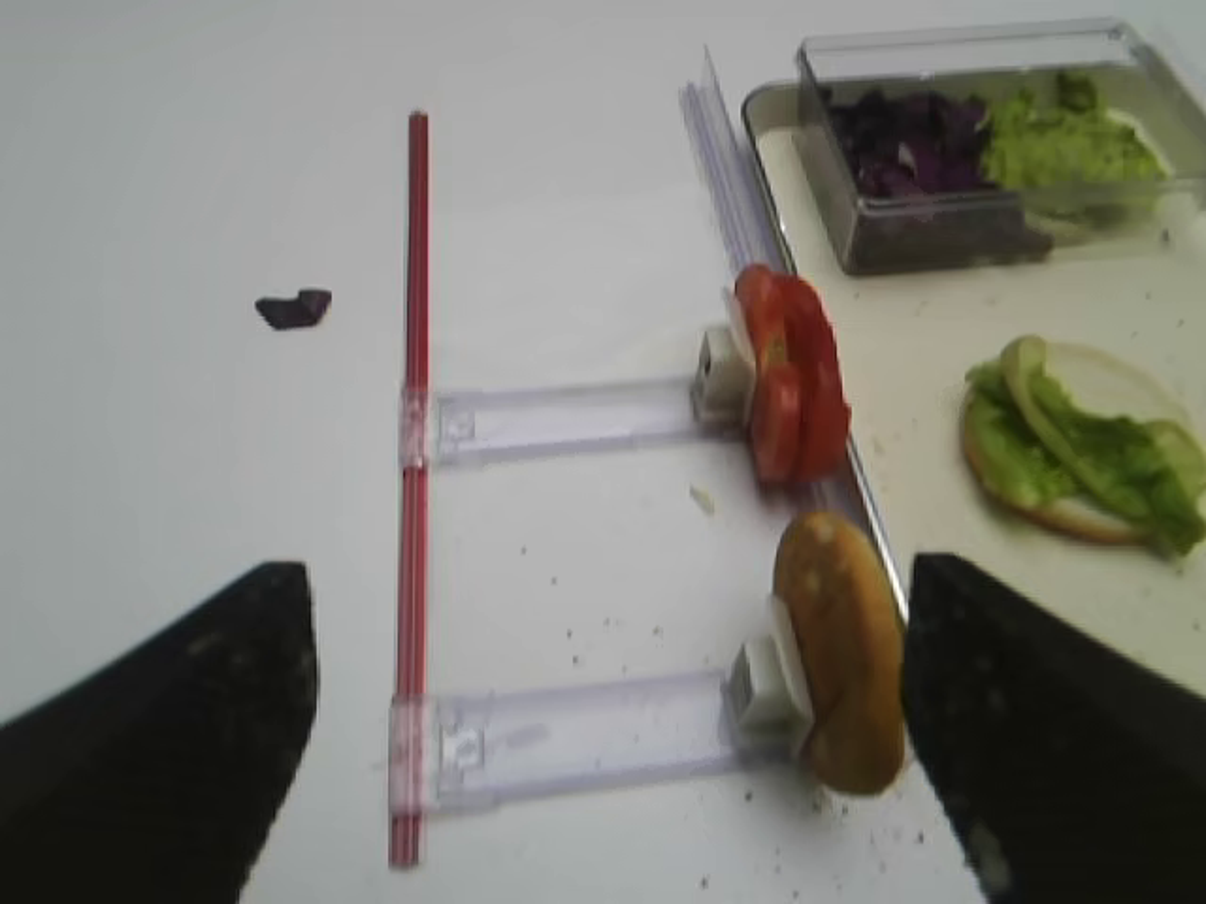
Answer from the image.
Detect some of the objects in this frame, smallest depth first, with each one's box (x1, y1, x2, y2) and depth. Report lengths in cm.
- brown burger bun: [773, 512, 904, 795]; 28.2 cm
- clear plastic strip: [390, 670, 790, 815]; 33.0 cm
- red rod: [390, 111, 430, 868]; 34.7 cm
- red tomato slice: [750, 363, 805, 482]; 35.9 cm
- brown burger bun: [961, 390, 1146, 544]; 37.2 cm
- green lettuce: [965, 337, 1206, 556]; 38.0 cm
- white plastic block: [692, 324, 754, 424]; 39.4 cm
- clear plastic strip: [426, 379, 741, 465]; 41.5 cm
- white tray: [742, 83, 1206, 693]; 44.4 cm
- clear plastic strip: [680, 49, 784, 273]; 48.9 cm
- green lettuce: [982, 72, 1166, 237]; 50.1 cm
- purple cabbage: [825, 90, 995, 198]; 50.4 cm
- clear plastic container: [797, 19, 1206, 275]; 52.0 cm

